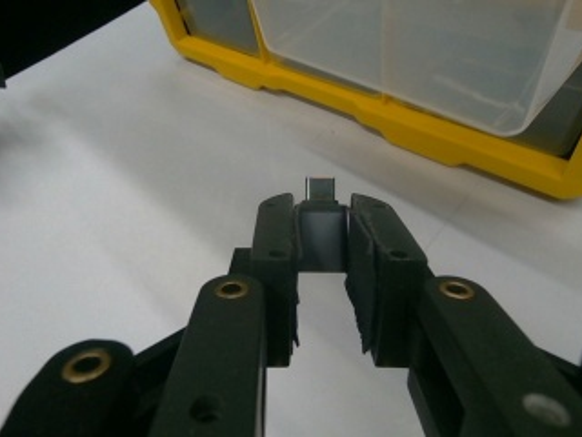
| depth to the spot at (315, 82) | 312 millimetres |
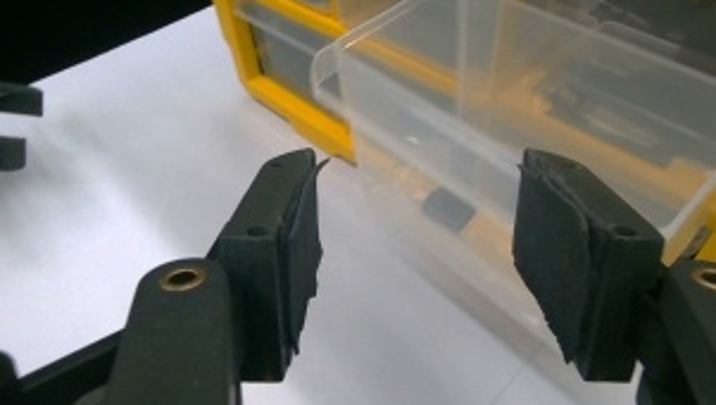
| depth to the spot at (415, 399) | 288 millimetres |
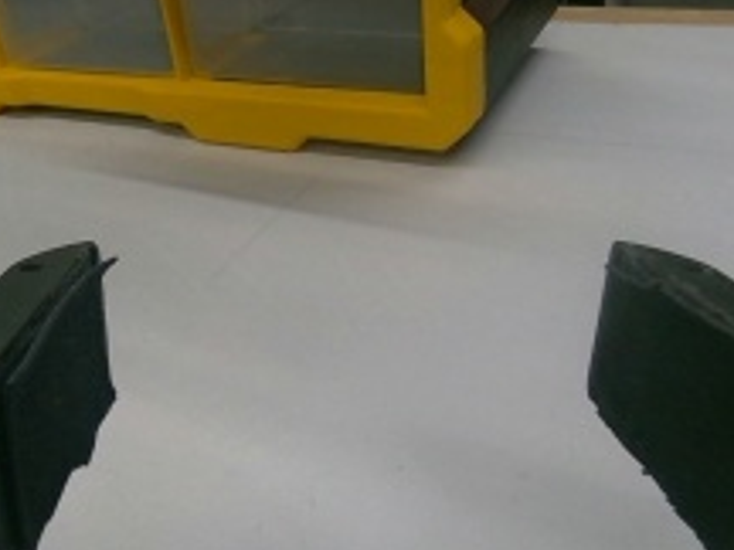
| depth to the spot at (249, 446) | 184 millimetres |
